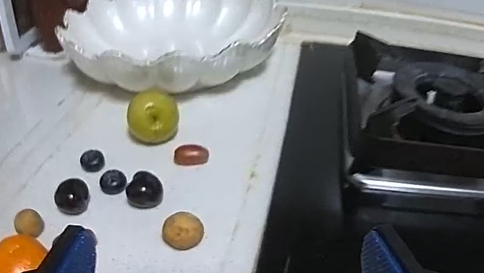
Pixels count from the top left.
whats closer to the camera the orange or the empty white scalloped bowl the orange
What's the distance from my viewpoint to the black gas hob? Roughly is fine. Spell it out. three hundred twelve millimetres
Can the hand, opened 23 millimetres, get around the green apple? (yes/no) no
The green apple — depth? Roughly is fine. Spell it out. three hundred fifty-five millimetres
